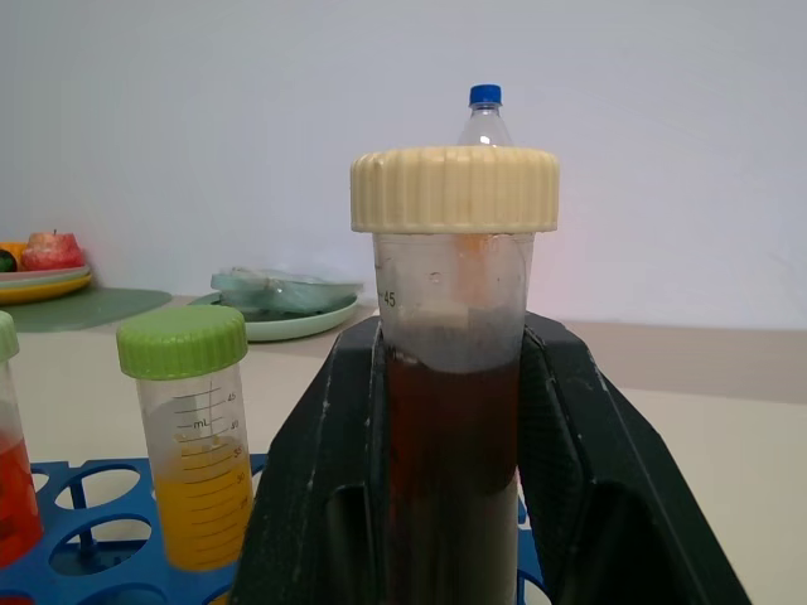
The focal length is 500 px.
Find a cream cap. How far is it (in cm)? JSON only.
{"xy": [454, 189], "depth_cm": 6.9}
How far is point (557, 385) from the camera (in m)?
0.068
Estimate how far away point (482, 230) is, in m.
0.070
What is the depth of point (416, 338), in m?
0.078
